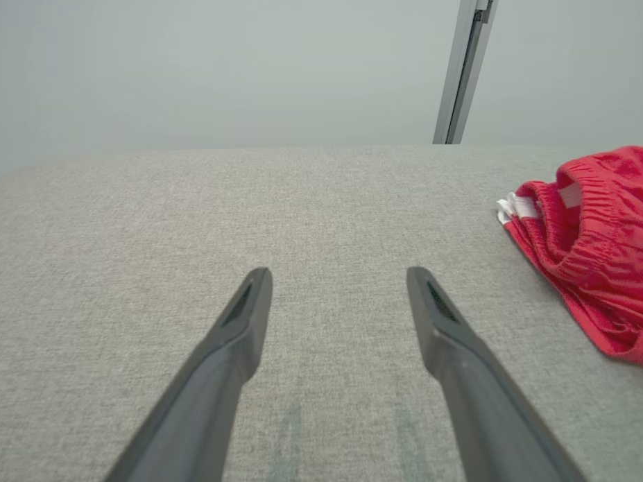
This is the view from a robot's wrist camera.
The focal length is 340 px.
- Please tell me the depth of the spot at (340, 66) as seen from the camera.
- The spot at (340, 66) sits about 55.7 cm away.
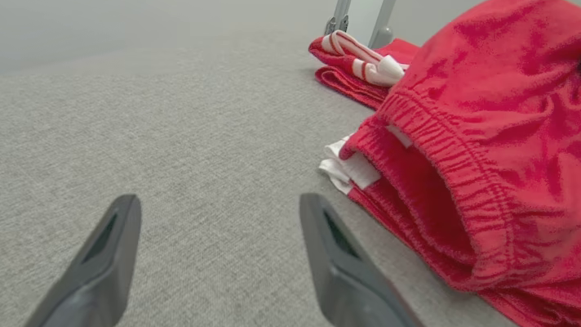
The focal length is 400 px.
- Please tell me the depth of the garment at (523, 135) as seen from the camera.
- The garment at (523, 135) sits about 19.2 cm away.
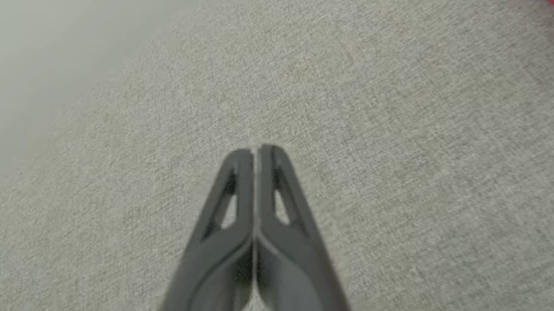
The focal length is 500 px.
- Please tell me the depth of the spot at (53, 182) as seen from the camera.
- The spot at (53, 182) sits about 31.9 cm away.
